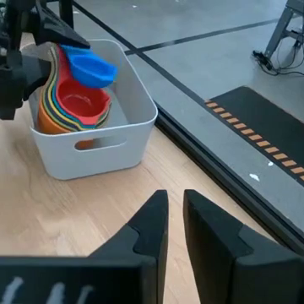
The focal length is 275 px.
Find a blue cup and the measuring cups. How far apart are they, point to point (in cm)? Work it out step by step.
Blue cup: at (88, 68), depth ≈ 31.0 cm
Measuring cups: at (75, 106), depth ≈ 31.7 cm
Difference in the image plane ≈ 4.5 cm
Depth difference = 31.7 - 31.0 = 0.7 cm
Total distance = sqrt(difference in the image plane^2 + depth difference^2) = sqrt(4.5^2 + 0.7^2) = 4.6 cm
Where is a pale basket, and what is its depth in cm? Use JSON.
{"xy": [129, 114], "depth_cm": 39.5}
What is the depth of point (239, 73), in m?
2.22
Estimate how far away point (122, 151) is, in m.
0.31
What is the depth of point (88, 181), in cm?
33.1
